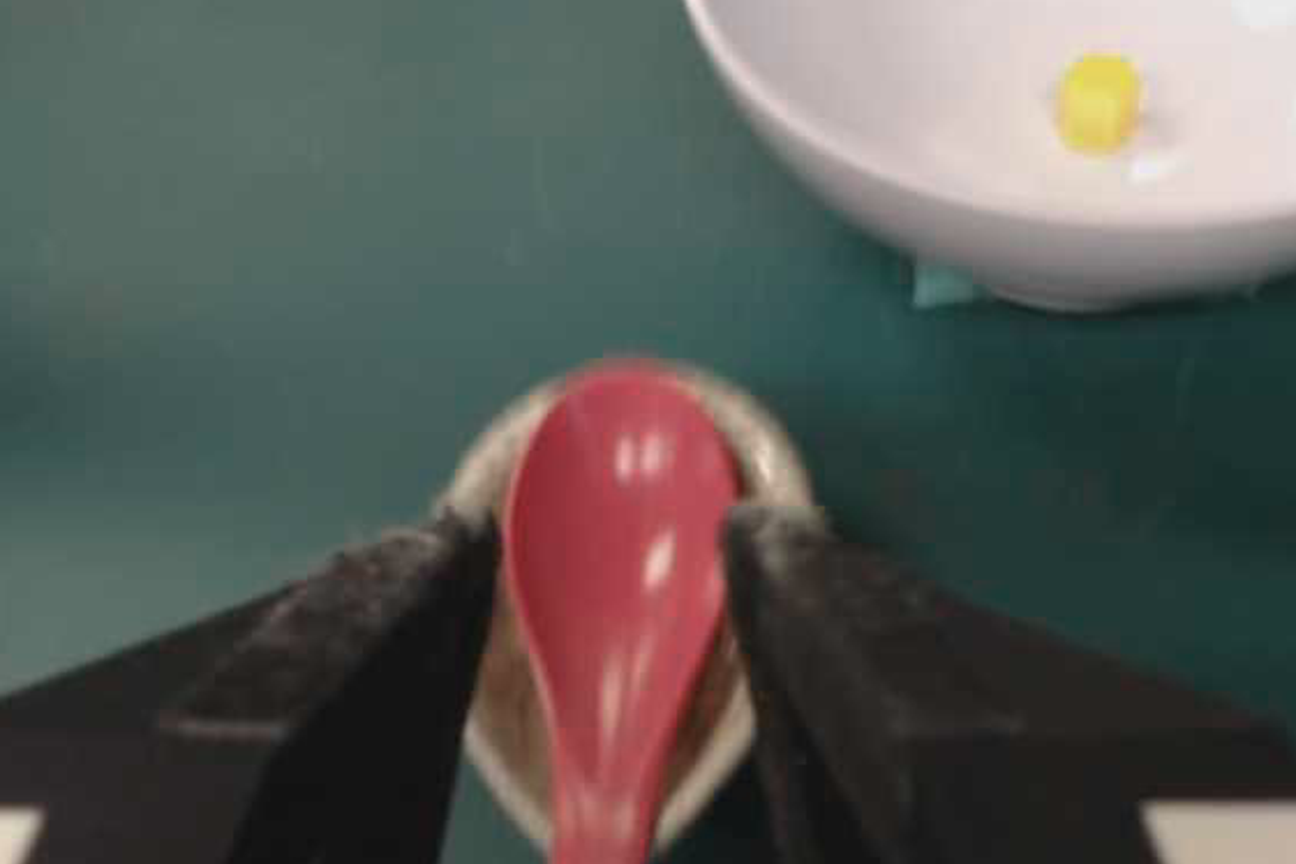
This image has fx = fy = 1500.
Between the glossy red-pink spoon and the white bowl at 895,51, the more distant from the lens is the white bowl.
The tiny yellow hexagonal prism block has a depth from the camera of 30 cm.
